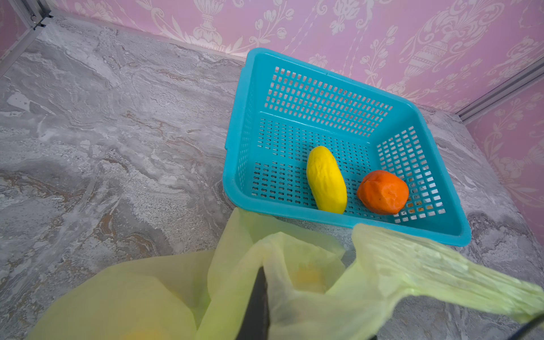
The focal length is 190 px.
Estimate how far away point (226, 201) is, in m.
0.30
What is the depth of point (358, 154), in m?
0.42
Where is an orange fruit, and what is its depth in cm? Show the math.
Pixel: (382, 191)
Edge pixels: (373, 212), (393, 174)
Size in the image = sqrt((393 - 373)^2 + (212 - 174)^2) = 43 px
Real size: about 6.9 cm
Distance from the camera = focal length * real size / size in the image = 190 * 6.9 / 43 = 30.5 cm
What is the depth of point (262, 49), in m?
0.32
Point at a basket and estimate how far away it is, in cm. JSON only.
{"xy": [301, 108], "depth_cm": 39.1}
